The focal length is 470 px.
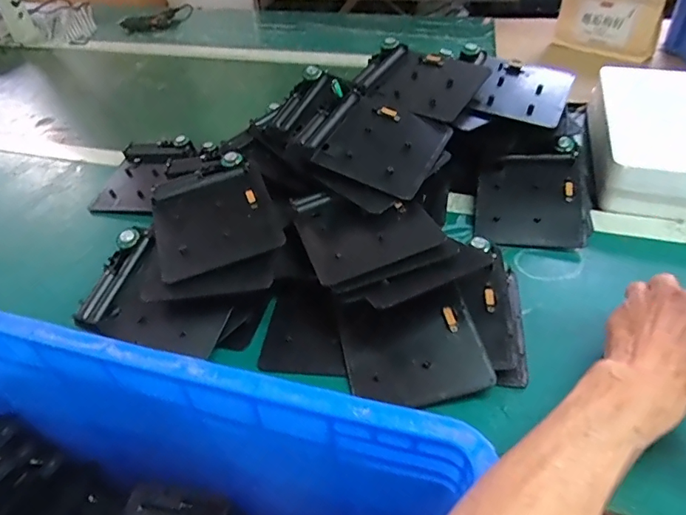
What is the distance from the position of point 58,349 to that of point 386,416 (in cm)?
26.2

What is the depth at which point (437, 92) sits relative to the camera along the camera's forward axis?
510 mm

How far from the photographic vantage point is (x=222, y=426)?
1.230 feet

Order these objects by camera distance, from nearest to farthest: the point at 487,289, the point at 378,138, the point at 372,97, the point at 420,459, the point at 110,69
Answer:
the point at 420,459, the point at 487,289, the point at 378,138, the point at 372,97, the point at 110,69

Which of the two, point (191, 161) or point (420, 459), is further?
point (191, 161)

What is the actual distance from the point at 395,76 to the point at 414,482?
1.358 ft

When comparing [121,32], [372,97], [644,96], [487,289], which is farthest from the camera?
[121,32]

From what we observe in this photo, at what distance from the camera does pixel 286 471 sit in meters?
0.396

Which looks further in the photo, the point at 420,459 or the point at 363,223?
the point at 363,223

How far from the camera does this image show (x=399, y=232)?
0.414 metres

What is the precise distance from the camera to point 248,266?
41.7 cm

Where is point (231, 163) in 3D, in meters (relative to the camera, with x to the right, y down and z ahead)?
(-0.112, -0.094, 0.476)

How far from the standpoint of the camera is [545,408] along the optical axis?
0.371 m

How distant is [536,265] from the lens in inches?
18.87

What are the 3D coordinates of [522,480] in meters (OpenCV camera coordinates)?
(0.087, 0.108, 0.230)

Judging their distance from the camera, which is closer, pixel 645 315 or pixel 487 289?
pixel 645 315

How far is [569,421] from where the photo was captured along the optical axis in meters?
0.259

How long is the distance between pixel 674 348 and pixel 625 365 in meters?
0.036

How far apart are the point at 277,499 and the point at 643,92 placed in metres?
0.695

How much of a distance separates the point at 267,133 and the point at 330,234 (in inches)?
6.72

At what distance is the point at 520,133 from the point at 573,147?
0.060 metres

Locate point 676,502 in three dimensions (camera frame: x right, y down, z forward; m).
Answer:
(0.214, 0.157, 0.304)

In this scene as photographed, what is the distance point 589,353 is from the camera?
404 millimetres
